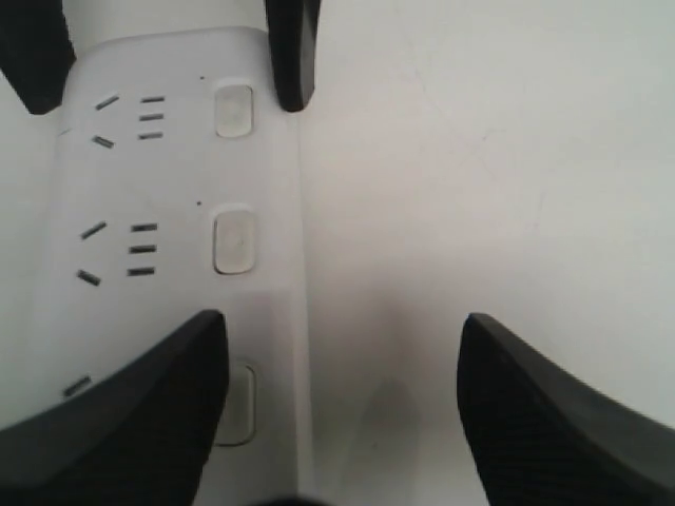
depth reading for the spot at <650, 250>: 16.3cm
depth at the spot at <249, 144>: 15.5cm
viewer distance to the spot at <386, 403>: 15.2cm
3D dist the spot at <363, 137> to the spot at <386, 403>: 8.8cm
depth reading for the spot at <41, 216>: 17.9cm
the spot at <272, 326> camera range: 13.6cm
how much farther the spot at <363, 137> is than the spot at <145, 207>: 3.2cm
